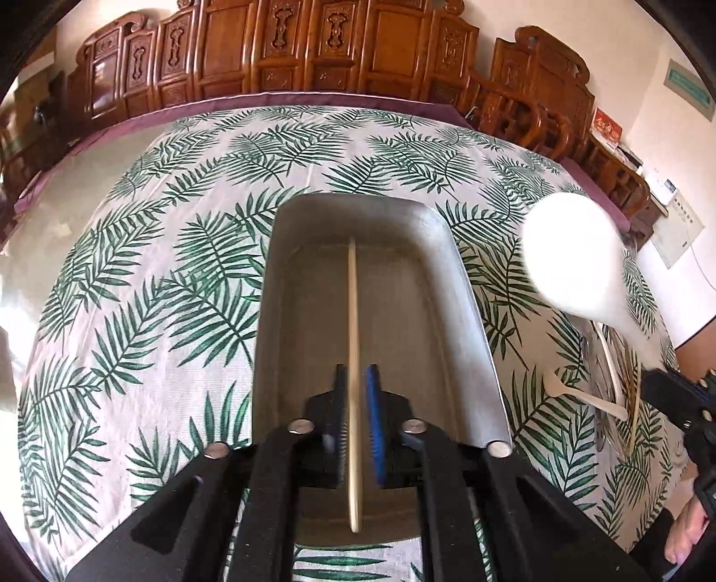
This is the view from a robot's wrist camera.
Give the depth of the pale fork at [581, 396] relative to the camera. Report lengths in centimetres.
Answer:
approximately 17.7 centimetres
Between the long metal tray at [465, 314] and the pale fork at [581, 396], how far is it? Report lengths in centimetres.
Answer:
approximately 15.8 centimetres
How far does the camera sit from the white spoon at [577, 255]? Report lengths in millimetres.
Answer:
approximately 85 millimetres
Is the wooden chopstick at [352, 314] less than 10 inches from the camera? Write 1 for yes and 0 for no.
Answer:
1
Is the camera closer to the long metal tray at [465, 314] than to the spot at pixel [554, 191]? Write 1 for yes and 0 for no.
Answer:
1
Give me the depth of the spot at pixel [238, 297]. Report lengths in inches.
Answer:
approximately 7.6 inches
